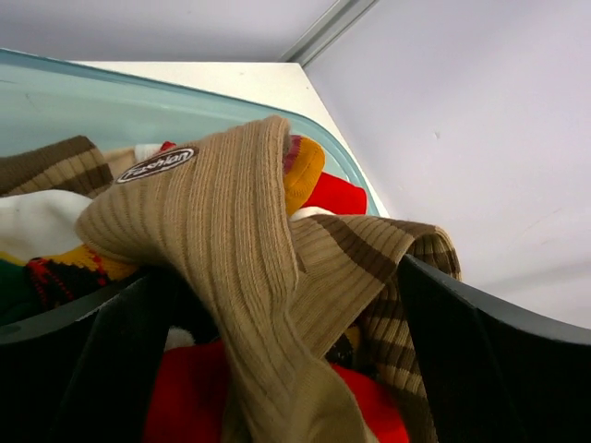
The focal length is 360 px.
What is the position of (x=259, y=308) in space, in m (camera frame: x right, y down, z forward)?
(-0.009, 0.022, 0.094)

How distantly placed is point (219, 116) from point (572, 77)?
0.417m

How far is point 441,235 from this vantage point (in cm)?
16.0

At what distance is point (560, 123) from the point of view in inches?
16.81

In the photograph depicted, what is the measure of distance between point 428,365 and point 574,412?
0.199 ft

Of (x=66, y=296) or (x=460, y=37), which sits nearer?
(x=66, y=296)

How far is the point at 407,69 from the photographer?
49.1 centimetres

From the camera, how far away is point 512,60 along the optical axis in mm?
430

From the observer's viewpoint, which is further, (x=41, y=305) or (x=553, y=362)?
(x=41, y=305)

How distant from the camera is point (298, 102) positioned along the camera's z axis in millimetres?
488

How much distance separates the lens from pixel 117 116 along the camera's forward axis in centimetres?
18.5

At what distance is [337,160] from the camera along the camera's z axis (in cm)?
30.3

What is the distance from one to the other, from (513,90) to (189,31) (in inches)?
15.09

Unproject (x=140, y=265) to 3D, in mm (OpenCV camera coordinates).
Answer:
(-50, 14, 116)

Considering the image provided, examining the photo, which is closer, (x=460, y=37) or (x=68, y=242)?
(x=68, y=242)

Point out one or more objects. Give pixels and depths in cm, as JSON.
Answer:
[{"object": "tan sock", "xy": [217, 232], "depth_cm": 9.3}, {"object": "bin", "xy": [84, 102], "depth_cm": 17.0}]

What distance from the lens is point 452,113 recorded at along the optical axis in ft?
1.580

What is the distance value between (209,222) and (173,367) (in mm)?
66
